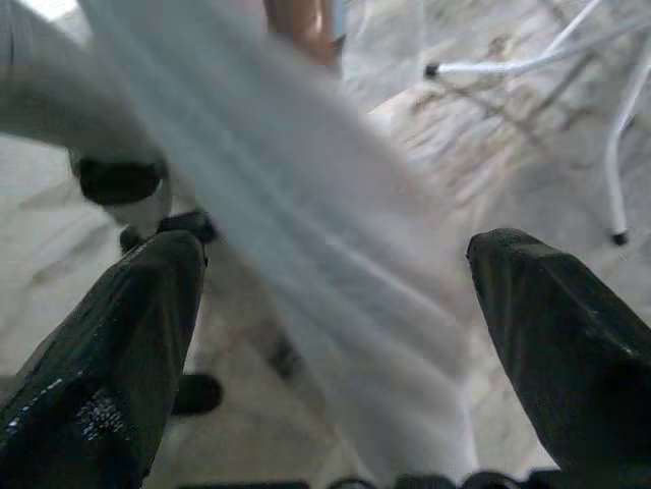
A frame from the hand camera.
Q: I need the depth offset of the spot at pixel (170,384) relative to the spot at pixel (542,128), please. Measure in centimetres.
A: -89.0cm
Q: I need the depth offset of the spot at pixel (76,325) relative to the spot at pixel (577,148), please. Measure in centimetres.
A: -89.9cm
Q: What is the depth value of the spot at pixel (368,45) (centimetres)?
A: 98.6cm
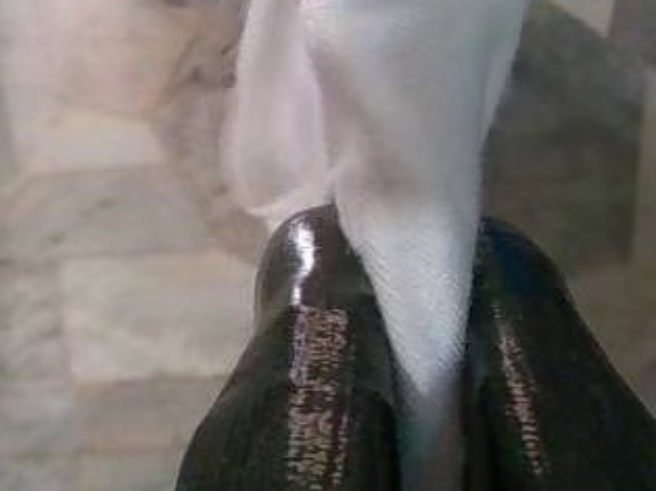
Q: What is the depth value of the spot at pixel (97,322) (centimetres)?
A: 89.0cm
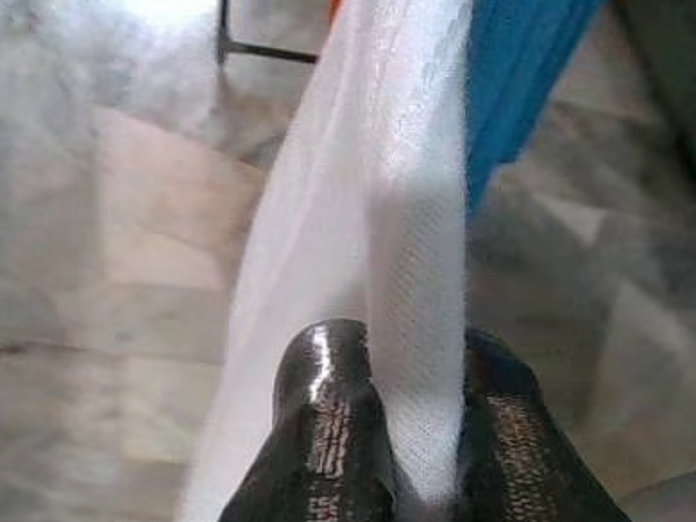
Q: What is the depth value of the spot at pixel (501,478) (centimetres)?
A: 6.2cm
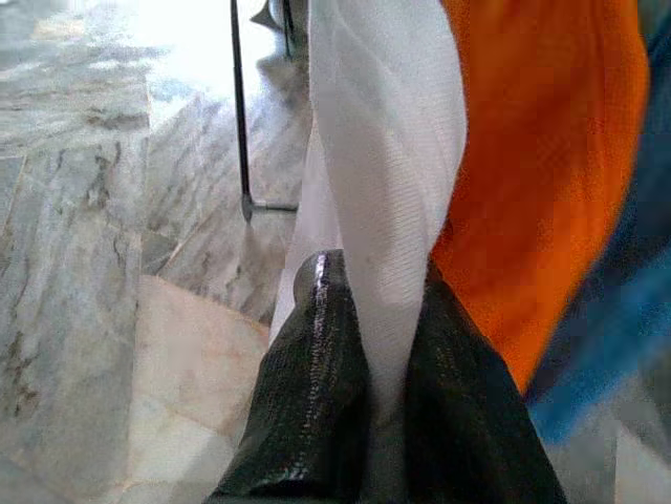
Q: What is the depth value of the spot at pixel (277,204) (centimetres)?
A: 98.6cm
